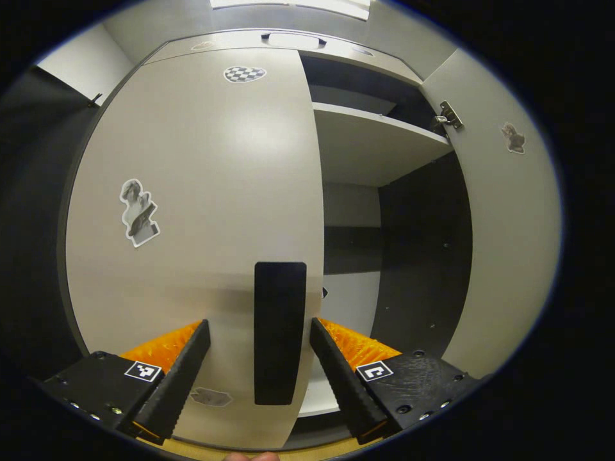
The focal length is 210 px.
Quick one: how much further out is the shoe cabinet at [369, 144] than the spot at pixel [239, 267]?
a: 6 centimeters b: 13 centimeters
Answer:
b
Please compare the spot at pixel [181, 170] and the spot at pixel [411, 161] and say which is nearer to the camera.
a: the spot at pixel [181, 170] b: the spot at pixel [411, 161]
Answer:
a
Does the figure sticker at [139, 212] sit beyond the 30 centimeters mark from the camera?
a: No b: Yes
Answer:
a
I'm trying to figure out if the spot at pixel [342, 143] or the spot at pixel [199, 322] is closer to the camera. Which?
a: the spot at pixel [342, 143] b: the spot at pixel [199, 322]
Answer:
b
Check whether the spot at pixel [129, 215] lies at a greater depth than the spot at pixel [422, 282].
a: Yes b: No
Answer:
b
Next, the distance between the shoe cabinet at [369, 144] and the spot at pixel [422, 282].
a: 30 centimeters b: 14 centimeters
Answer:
a
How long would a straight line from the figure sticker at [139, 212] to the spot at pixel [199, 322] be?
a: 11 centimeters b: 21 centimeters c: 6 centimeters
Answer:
a
